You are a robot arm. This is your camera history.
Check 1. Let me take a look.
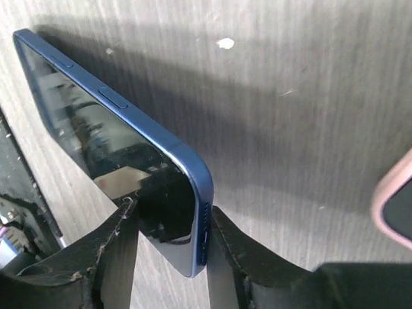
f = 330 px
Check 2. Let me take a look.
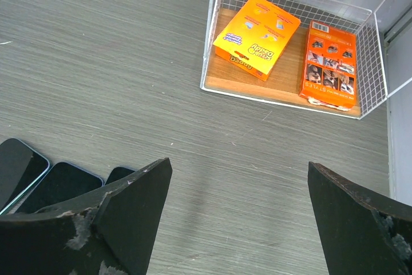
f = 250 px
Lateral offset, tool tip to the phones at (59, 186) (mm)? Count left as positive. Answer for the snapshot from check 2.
+236

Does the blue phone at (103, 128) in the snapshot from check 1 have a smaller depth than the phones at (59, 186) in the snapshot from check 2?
Yes

